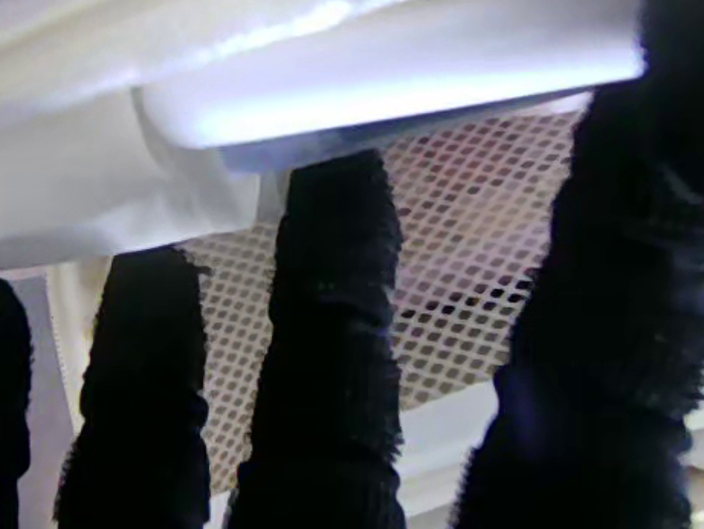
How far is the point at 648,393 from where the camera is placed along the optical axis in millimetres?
95

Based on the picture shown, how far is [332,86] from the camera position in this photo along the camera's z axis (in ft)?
0.265

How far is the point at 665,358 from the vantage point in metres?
0.095

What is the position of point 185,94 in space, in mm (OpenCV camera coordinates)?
(-16, -17, 80)

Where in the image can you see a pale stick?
(394, 74)

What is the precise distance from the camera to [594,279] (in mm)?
95

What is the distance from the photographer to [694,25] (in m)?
0.065

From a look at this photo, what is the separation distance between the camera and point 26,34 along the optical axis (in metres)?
0.066

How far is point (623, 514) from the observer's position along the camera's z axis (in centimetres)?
9.1

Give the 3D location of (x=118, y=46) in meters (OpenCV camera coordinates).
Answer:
(-0.020, -0.018, 0.067)

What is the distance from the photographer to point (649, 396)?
0.095 meters
